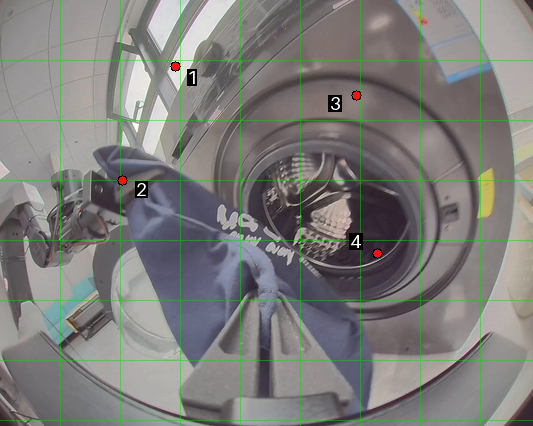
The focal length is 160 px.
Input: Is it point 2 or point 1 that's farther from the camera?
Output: point 1
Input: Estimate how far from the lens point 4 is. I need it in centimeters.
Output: 32.6 cm
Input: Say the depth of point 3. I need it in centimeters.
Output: 13.0 cm
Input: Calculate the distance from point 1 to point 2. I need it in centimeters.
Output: 170.0 cm
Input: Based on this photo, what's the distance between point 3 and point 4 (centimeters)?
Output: 32.6 cm
